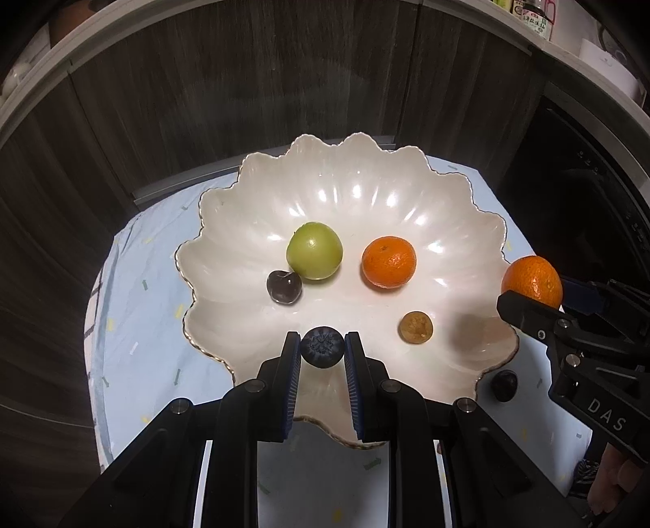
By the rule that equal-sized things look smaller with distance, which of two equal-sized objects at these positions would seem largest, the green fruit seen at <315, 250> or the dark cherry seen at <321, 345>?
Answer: the dark cherry
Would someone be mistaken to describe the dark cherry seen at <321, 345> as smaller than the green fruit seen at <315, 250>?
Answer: no
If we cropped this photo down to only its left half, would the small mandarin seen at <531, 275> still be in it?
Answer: no
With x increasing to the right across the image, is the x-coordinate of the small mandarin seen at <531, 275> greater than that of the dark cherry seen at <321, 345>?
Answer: yes
